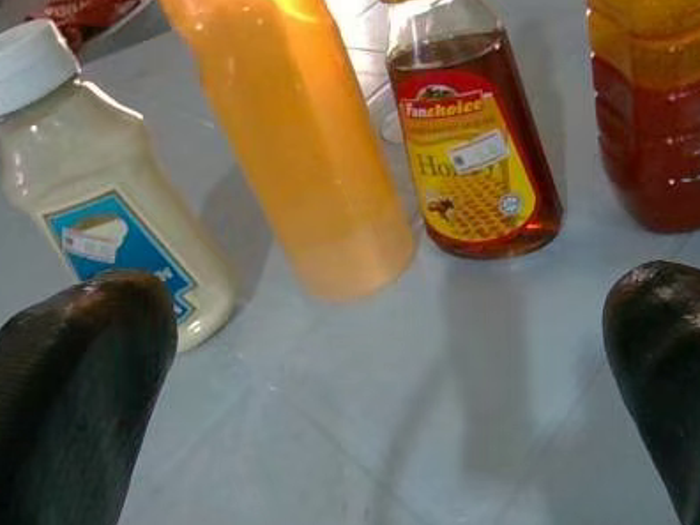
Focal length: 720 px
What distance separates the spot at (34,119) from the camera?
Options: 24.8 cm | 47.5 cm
24.8 cm
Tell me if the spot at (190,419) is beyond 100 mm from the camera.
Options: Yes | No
Yes
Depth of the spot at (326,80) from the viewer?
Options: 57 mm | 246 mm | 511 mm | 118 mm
246 mm
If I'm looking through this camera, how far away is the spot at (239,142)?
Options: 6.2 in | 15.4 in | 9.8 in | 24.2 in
9.8 in
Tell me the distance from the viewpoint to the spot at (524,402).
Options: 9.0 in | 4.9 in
9.0 in
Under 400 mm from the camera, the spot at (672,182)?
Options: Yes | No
Yes
